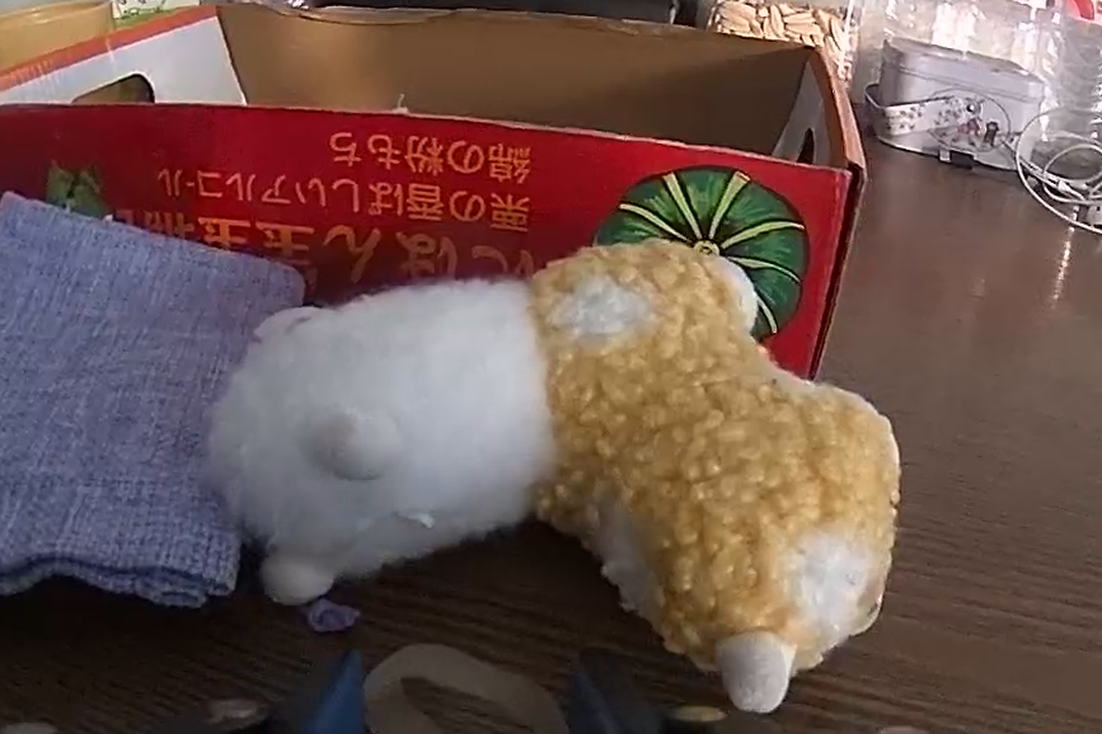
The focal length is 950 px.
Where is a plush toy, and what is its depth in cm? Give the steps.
Location: (608, 396)
Endpoints: (239, 366), (894, 519)
Apparent span = √((894 − 239)² + (519 − 366)²) = 673 px
True span ≈ 12.6 cm
Distance from the camera = focal length × true span ÷ apparent span = 950 × 12.6 ÷ 673 = 17.8 cm
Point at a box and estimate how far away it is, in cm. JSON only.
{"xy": [369, 150], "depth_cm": 25.9}
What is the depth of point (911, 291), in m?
0.339
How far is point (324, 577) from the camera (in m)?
0.184
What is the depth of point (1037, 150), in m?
0.501
